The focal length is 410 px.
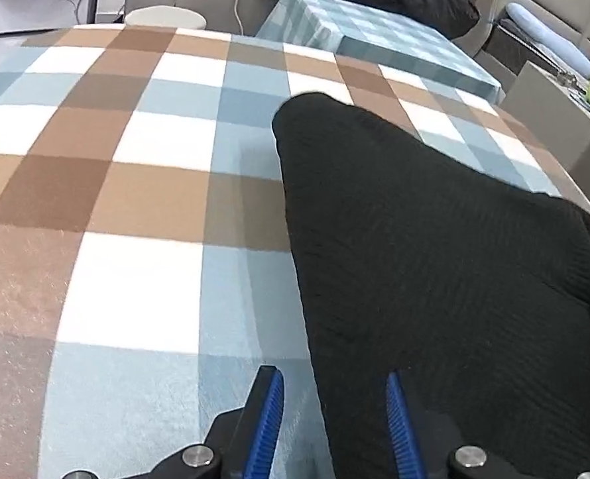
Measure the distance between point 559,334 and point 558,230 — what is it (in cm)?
11.8

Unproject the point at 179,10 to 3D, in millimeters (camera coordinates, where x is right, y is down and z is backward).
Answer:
(-498, -964, -1487)

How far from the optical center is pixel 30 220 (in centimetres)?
22.2

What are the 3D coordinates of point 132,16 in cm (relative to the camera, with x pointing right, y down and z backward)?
(-67.0, -91.1, -139.4)

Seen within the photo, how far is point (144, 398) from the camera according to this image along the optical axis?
0.172 m

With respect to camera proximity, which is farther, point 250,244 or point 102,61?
point 102,61

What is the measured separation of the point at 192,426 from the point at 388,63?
124.0 centimetres

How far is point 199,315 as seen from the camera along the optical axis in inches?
8.37

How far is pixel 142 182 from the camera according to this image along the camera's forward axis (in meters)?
0.273

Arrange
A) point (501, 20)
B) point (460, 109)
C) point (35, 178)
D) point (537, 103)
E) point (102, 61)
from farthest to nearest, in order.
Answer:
point (501, 20) > point (537, 103) > point (460, 109) > point (102, 61) > point (35, 178)

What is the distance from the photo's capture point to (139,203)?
0.258m

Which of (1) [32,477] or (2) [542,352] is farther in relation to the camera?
(2) [542,352]

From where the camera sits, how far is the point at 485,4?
245.0 centimetres

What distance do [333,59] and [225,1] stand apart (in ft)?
4.345

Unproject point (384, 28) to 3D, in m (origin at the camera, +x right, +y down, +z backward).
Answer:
(0.309, -0.782, -1.337)

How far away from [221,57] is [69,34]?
0.708 feet

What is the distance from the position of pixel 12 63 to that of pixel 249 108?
294 millimetres

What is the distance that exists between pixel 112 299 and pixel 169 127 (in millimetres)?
176

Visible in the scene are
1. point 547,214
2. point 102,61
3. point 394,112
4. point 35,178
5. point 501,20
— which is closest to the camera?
point 35,178

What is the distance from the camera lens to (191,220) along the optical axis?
0.260m

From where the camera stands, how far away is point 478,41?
2539mm

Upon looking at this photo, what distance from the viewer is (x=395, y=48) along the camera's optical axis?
116.8cm
